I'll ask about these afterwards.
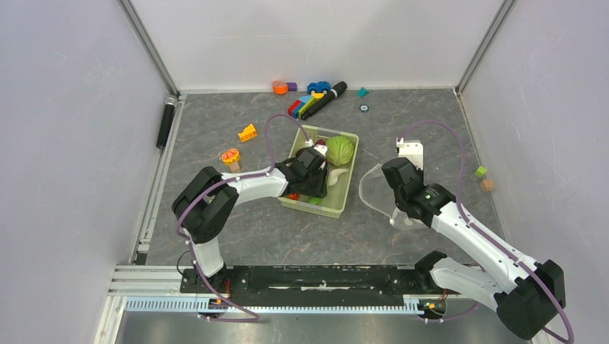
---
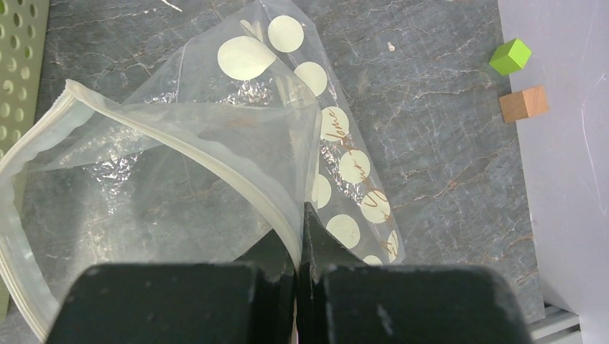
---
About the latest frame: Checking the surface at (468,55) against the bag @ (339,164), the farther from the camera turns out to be the surface at (468,55).
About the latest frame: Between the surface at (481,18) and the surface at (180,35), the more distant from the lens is the surface at (481,18).
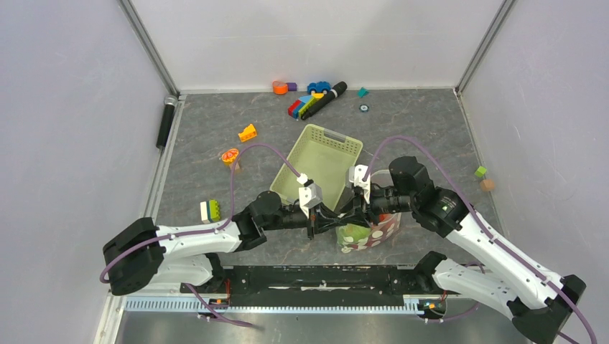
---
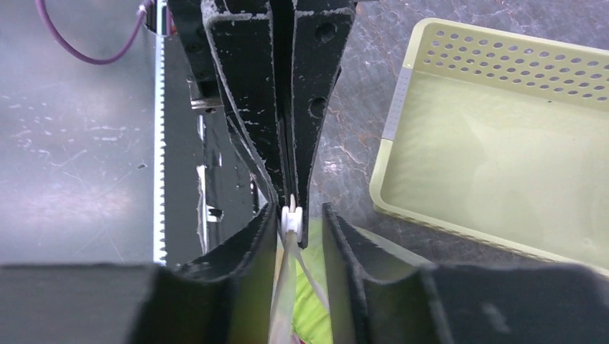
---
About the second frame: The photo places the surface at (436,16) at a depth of 33.1 cm.
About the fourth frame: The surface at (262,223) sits 11.3 cm from the camera.
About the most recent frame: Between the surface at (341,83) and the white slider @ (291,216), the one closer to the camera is the white slider @ (291,216).
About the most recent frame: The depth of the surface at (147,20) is 45.9 cm.
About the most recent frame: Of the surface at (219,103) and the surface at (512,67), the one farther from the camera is the surface at (512,67).
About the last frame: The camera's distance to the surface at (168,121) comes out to 41.3 cm.
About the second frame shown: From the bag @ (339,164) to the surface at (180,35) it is 17.6 cm.
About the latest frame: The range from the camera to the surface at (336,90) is 40.3 cm.
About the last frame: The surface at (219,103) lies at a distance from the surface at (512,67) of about 33.4 cm.
